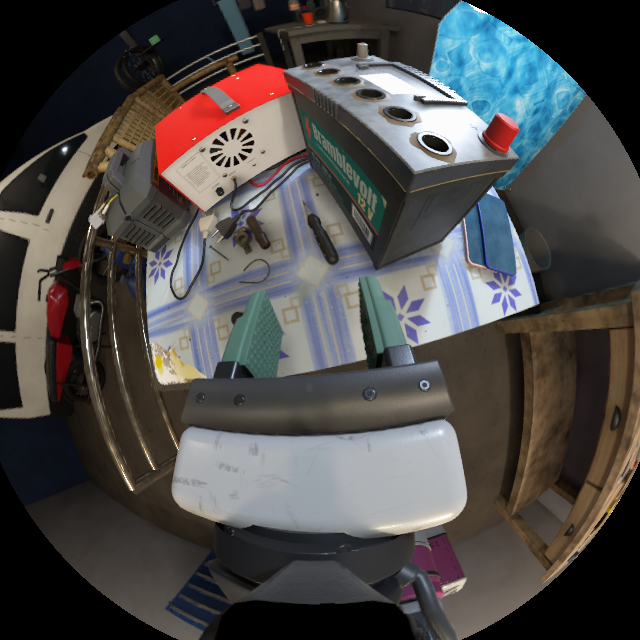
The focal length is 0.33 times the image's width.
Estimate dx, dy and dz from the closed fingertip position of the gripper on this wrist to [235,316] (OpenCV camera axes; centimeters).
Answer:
(-11.7, 0.3, 15.0)

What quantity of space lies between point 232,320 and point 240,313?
1.6cm

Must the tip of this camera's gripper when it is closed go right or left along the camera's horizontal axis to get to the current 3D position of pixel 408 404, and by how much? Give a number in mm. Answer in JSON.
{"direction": "right", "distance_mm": 28}

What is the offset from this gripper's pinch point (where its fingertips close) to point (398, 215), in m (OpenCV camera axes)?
(0.064, -0.074, 0.013)

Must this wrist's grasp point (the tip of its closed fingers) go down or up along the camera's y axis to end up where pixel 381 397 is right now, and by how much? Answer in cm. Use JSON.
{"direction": "down", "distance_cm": 3.1}

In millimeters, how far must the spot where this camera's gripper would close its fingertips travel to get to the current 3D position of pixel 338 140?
170

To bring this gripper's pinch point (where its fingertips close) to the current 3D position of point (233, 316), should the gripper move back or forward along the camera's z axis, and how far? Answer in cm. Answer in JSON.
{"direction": "forward", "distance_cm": 15.1}

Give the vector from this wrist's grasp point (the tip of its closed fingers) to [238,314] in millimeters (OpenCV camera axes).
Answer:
(-112, 0, 150)

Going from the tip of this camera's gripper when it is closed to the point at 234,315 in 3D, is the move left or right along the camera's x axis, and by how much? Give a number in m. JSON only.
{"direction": "left", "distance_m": 0.119}

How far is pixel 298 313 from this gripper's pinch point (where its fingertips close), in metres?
0.169

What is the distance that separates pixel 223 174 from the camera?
272mm

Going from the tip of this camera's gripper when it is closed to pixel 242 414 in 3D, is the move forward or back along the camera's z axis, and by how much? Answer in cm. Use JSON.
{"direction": "back", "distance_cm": 7.0}

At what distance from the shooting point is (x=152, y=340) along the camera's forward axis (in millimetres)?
333

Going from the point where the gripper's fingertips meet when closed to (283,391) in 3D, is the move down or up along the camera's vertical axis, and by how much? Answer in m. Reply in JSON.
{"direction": "down", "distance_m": 0.031}

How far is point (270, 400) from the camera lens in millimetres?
64

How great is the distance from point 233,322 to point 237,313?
0.014 m

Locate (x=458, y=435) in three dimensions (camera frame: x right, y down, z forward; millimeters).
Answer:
(772, 644, 874)

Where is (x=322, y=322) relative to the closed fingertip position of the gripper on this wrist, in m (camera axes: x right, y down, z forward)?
(0.006, 0.012, 0.161)

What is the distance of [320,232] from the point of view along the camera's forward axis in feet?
0.923
